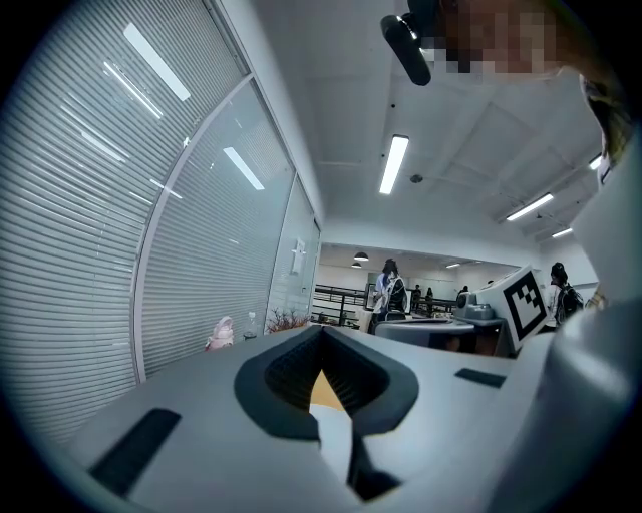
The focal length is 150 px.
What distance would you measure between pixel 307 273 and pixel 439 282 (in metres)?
4.75

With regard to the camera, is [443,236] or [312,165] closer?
[312,165]

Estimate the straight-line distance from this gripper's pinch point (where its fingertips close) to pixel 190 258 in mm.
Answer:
757

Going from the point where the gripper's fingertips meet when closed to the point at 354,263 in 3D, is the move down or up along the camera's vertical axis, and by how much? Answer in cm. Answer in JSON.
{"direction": "down", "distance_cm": 20.1}

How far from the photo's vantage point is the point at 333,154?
2.62 m

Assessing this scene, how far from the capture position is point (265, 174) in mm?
1046

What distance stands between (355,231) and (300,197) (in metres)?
2.04

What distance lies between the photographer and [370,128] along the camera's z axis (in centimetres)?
193.8

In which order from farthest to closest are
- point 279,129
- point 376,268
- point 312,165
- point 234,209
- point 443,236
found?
point 376,268
point 443,236
point 312,165
point 279,129
point 234,209

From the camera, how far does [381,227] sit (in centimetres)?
353.0

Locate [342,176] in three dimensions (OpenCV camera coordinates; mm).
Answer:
(471, -1788, 3188)

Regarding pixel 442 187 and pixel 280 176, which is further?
pixel 442 187

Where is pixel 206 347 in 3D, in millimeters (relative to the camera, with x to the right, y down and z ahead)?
(-501, 399, 502)

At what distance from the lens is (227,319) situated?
22.08 inches

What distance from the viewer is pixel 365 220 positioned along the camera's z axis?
11.857 feet

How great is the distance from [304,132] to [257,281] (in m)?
1.84

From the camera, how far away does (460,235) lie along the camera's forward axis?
10.482ft

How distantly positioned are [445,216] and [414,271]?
205.4 centimetres

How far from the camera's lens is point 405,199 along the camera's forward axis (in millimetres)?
3567

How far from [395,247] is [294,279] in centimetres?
258.7

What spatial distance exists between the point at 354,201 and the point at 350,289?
274.2 cm

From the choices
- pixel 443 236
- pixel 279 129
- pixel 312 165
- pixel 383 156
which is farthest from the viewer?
pixel 443 236

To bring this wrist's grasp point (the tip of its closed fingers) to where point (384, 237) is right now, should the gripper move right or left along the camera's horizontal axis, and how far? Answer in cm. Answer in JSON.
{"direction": "right", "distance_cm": 150.6}

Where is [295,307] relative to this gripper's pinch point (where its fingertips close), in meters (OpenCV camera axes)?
(-0.405, 0.728, 2.085)

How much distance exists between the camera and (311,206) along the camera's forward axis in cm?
240.6

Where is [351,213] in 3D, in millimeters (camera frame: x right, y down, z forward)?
(749, -1049, 3691)

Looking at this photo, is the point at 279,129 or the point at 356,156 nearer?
the point at 279,129
